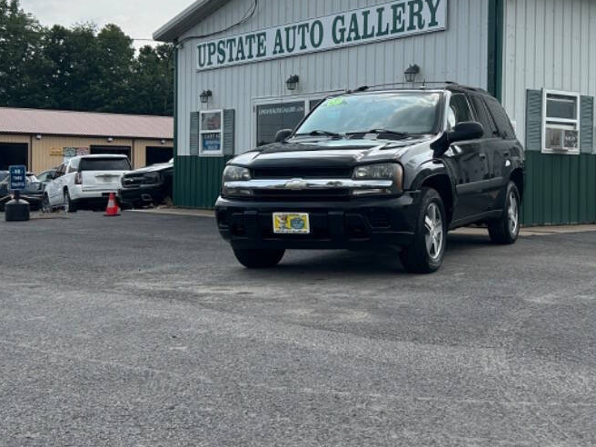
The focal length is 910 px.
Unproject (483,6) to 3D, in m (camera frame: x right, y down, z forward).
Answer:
(2.85, -3.33, 13.75)

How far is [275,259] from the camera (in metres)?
9.07

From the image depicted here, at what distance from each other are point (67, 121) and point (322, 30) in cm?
3379

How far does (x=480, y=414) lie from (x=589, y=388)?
715mm

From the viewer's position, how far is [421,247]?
8.12 meters

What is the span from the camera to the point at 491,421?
3.79 metres

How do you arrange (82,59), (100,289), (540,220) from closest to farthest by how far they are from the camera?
(100,289) → (540,220) → (82,59)

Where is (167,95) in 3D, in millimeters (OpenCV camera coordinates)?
(-10633, -10477, 75280)

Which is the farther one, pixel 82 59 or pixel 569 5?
pixel 82 59

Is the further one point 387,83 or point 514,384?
point 387,83

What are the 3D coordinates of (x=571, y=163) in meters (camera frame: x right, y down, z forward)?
(4.56, -0.99, 14.94)

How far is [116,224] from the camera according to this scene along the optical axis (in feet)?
51.5

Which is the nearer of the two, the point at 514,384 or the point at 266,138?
the point at 514,384

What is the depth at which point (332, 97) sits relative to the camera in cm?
1026

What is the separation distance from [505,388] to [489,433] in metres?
0.71

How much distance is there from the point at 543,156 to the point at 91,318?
9979mm

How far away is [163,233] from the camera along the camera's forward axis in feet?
44.7

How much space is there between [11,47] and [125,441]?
265 feet

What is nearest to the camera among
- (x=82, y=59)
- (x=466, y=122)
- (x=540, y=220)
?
(x=466, y=122)

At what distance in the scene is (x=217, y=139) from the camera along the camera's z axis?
20.0 m

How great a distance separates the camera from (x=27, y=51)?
79314mm

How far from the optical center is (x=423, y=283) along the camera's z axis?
7.74 metres

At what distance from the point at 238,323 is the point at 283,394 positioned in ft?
5.92
